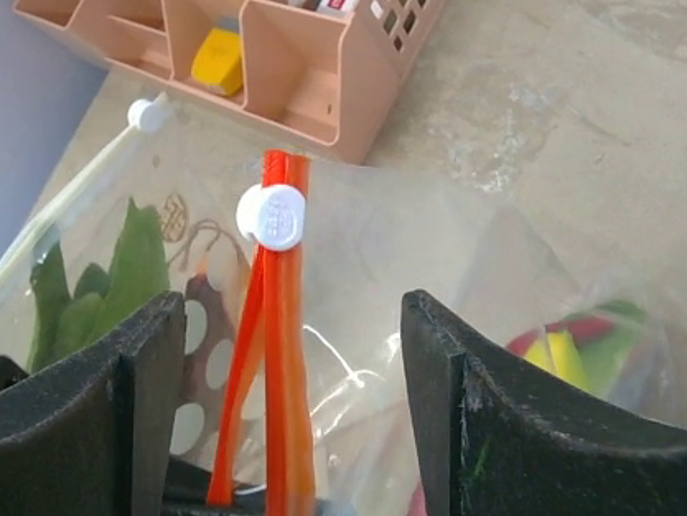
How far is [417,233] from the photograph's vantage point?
42.0 cm

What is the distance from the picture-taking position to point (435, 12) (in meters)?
0.45

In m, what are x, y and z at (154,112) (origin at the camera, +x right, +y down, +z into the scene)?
(-0.092, -0.070, 0.307)

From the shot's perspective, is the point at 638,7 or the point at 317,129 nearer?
the point at 638,7

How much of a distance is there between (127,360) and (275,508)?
0.240 ft

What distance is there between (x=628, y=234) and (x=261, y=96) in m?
0.26

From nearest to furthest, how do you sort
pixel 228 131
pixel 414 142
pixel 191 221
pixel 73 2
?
1. pixel 191 221
2. pixel 414 142
3. pixel 228 131
4. pixel 73 2

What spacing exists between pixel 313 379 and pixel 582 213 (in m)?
0.19

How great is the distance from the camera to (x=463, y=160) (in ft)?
1.38

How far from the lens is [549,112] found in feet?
1.33

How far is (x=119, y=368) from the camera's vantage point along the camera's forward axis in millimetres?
97

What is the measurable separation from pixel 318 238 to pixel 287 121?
95mm

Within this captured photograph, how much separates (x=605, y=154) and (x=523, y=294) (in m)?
0.10

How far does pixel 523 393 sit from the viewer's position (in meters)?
0.09

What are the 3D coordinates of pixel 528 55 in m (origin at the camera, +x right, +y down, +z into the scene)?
(0.119, -0.131, 0.421)

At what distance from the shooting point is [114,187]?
0.30 metres

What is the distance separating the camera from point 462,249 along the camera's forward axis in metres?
0.41

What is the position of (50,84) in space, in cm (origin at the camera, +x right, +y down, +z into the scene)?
(-27.8, -16.4, 58.8)

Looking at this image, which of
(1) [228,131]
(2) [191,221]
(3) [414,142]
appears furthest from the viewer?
(1) [228,131]

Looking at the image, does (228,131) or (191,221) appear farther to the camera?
(228,131)

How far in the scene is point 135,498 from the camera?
0.10 metres

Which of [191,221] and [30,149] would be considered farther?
[30,149]

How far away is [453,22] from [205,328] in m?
0.27
